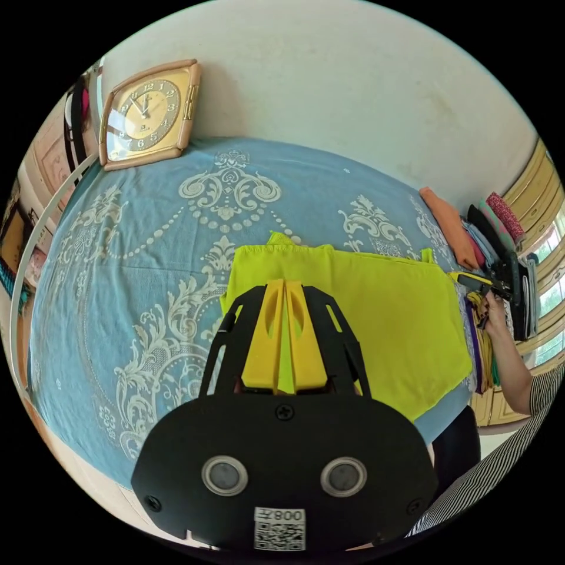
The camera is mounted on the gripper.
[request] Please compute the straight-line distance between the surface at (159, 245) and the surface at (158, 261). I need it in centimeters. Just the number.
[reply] 3.9
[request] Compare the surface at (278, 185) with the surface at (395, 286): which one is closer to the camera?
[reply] surface at (395, 286)
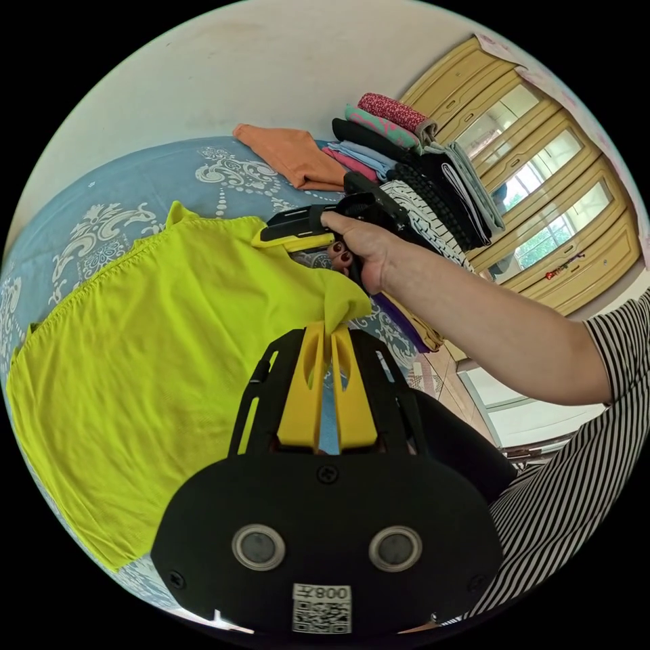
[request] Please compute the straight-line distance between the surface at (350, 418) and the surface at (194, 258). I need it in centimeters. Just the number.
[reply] 34.1
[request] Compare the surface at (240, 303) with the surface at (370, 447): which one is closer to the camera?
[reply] surface at (370, 447)
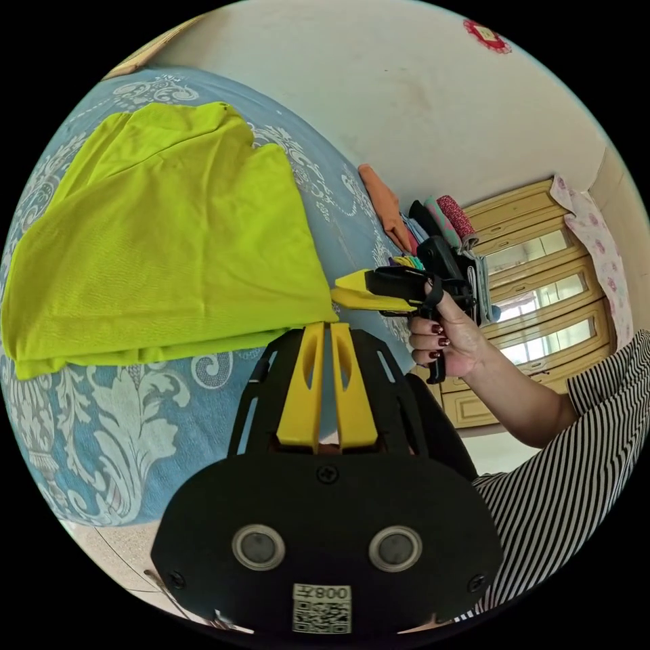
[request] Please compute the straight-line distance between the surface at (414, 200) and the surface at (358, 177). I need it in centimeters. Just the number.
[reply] 59.9
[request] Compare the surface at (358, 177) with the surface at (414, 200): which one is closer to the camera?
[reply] surface at (358, 177)
